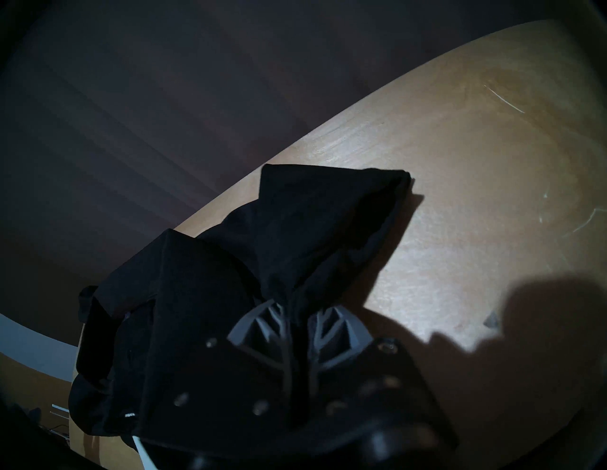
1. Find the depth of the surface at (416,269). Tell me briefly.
The depth is 107 millimetres.
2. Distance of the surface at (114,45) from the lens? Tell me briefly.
The depth is 499 millimetres.
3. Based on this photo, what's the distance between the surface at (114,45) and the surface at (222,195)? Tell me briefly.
Roughly 706 millimetres in a straight line.
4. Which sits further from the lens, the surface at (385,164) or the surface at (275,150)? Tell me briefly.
The surface at (275,150) is further away.
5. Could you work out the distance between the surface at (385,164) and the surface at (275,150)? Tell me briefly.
Approximately 760 millimetres.
